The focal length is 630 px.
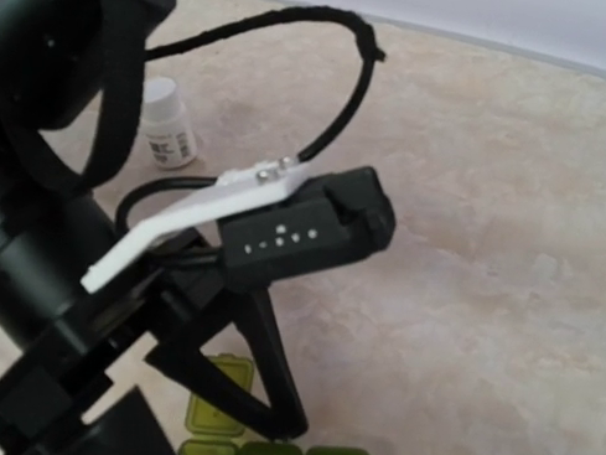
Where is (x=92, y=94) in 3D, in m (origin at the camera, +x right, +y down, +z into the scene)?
(-0.070, -0.044, 0.202)

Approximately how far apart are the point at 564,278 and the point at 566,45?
25.4cm

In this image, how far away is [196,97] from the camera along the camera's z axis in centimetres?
49.9

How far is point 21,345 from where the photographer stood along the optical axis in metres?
0.203

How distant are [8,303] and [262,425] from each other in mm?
128

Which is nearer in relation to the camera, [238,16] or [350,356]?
[350,356]

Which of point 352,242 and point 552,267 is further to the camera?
point 552,267

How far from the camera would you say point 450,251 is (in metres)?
0.366

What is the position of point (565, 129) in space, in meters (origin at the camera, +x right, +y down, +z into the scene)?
(0.186, -0.070, 0.425)

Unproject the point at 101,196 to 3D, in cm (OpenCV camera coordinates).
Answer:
(-14.2, -2.2, 43.3)

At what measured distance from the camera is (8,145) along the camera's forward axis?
20.6 centimetres

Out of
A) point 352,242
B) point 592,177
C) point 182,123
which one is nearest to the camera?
point 352,242

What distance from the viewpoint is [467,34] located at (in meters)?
0.544

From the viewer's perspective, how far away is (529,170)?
1.321 feet

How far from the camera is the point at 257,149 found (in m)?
0.447

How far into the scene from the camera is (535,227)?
370mm

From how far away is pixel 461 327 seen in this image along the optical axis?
330mm

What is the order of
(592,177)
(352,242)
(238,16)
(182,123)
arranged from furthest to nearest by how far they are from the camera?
(238,16) > (182,123) > (592,177) > (352,242)

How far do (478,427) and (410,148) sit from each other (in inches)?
8.08

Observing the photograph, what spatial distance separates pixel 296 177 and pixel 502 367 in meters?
0.185

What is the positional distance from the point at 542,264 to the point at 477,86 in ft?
0.575

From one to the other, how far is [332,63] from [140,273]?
34.7 centimetres
